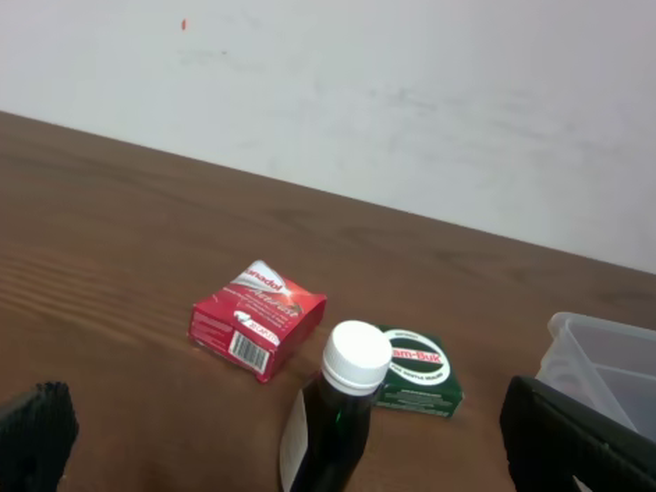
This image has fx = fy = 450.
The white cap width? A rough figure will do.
0.03 m

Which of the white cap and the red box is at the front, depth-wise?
the white cap

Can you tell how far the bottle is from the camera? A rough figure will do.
0.21 m

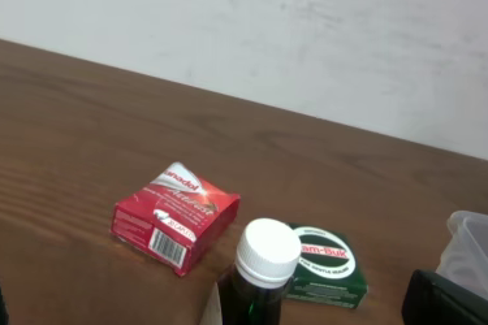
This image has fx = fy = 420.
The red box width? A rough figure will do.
0.07 m

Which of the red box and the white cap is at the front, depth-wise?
the white cap

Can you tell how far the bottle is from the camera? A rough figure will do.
0.21 m

